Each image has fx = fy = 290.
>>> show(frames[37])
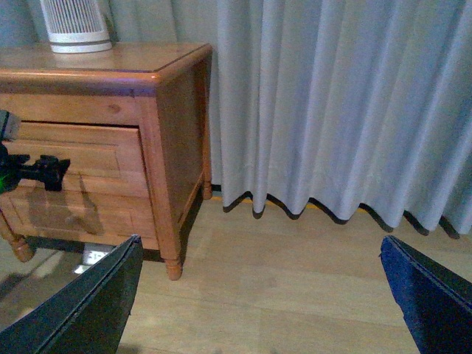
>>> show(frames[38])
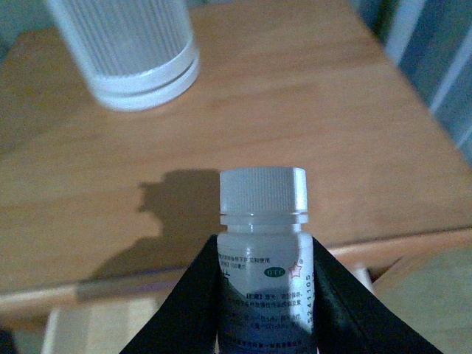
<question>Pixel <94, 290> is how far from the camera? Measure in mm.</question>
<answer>204 millimeters.</answer>
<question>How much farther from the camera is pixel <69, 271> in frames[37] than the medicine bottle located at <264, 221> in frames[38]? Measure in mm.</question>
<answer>683 millimeters.</answer>
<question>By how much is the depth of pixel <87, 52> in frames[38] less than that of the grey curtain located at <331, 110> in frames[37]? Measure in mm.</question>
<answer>519 millimeters.</answer>
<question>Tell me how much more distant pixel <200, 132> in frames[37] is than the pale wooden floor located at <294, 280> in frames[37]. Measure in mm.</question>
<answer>133 millimeters.</answer>
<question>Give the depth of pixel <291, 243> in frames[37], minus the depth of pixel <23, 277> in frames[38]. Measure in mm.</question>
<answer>645 millimeters.</answer>
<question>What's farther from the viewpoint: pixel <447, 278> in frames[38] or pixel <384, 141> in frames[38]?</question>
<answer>Pixel <447, 278> in frames[38].</answer>
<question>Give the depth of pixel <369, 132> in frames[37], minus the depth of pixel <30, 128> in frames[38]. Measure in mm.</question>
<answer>444 millimeters.</answer>
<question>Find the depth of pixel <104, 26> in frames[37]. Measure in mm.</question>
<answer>673 millimeters.</answer>
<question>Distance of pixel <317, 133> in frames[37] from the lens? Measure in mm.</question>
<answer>799 millimeters.</answer>
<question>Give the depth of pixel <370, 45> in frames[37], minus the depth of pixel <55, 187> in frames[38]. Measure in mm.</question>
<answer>425 millimeters.</answer>
